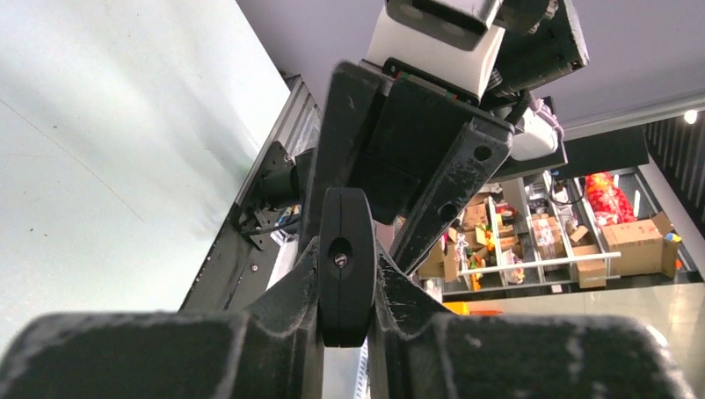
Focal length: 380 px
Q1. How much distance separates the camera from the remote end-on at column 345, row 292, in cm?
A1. 8.9

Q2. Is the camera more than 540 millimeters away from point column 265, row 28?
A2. Yes

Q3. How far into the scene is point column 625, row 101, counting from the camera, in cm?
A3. 74.8

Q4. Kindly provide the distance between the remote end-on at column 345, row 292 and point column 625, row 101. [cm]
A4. 88.6

